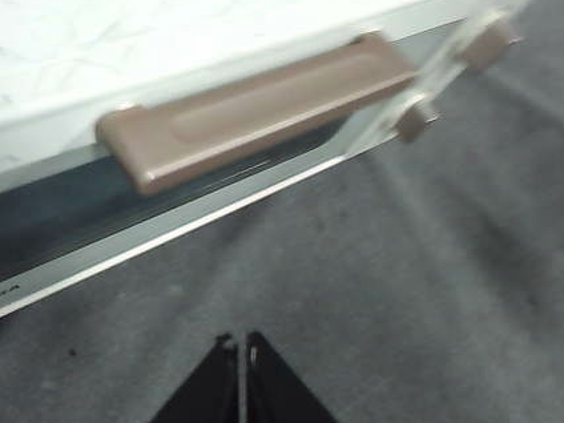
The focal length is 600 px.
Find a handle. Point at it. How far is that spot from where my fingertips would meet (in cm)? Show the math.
Where the fingertips would meet: pixel (247, 351), depth ≈ 12.3 cm
Handle: pixel (166, 145), depth ≈ 19.1 cm
Ahead = object depth − fingertip depth = 19.1 − 12.3 = 6.8 cm
Right of the fingertips ≈ -2.5 cm
Down from the fingertips ≈ -4.9 cm
Straight-line distance = √(ahead² + right² + down²) = √(6.8² + (-2.5)² + (-4.9)²) = 8.7 cm
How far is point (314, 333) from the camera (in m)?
0.398
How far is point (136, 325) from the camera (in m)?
0.360
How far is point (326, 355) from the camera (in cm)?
39.3
